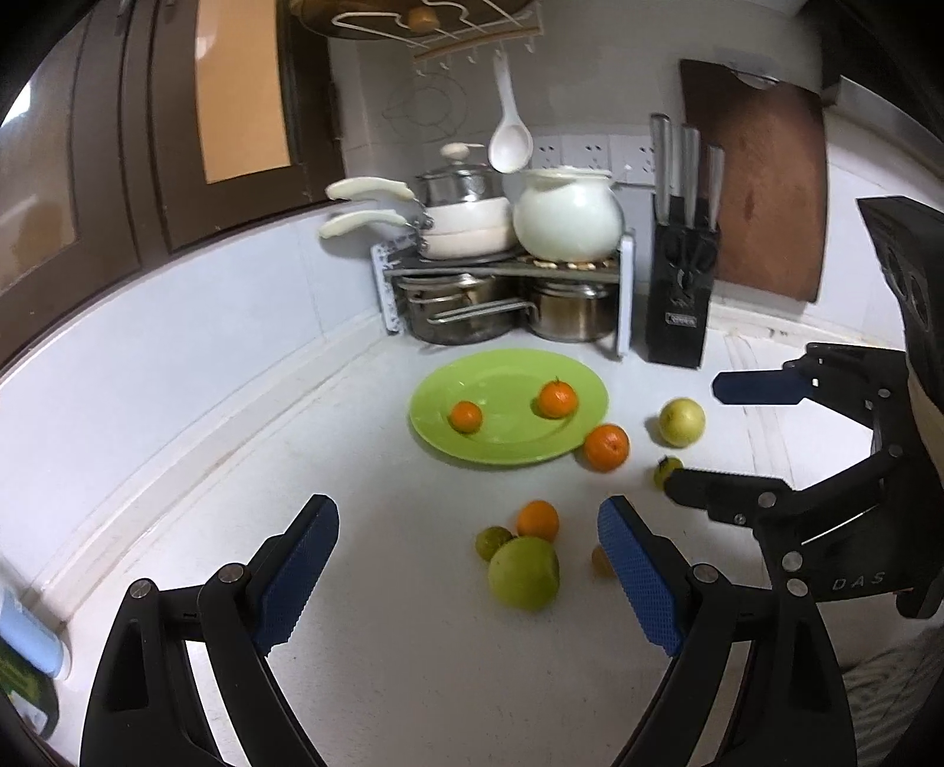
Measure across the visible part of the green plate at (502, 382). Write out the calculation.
Actual size ≈ 21.8 cm
Opposite edges: (410, 407), (607, 407)
Apparent size = 607 - 410 = 197 px
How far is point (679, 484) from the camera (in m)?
0.126
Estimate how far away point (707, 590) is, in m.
0.062
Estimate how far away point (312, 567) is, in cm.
8.8
